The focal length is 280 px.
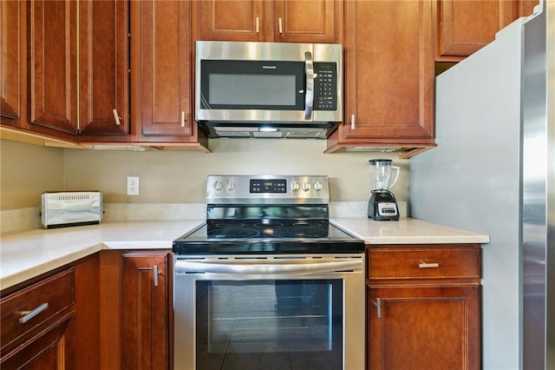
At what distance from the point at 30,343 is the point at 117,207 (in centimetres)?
103

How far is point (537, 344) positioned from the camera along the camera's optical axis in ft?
3.24

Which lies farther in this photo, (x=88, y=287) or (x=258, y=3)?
(x=258, y=3)

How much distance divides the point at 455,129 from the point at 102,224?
76.7 inches

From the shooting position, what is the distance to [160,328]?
115 centimetres

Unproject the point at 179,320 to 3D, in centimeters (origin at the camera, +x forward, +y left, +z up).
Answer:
(115, 40, -55)

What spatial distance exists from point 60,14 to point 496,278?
2223 millimetres

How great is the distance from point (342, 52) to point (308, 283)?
119cm

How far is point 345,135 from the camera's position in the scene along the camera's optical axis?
152 cm

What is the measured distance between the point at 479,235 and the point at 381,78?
2.97 feet

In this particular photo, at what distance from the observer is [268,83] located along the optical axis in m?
1.46

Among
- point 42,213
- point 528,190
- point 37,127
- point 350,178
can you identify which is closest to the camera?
point 528,190

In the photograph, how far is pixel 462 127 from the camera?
1.35 meters

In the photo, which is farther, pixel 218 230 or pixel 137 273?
pixel 218 230

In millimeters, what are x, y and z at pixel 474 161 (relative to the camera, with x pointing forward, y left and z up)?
(1275, -896, 104)

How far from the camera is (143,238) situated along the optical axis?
1.20 meters

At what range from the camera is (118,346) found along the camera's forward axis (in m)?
1.15

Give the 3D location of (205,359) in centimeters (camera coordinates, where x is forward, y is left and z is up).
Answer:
(117, 30, -72)

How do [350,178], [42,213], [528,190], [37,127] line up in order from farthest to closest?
[350,178], [42,213], [37,127], [528,190]

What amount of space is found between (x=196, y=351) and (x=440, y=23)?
6.59ft

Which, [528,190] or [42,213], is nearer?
[528,190]

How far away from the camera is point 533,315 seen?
39.1 inches

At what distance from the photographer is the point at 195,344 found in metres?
1.15
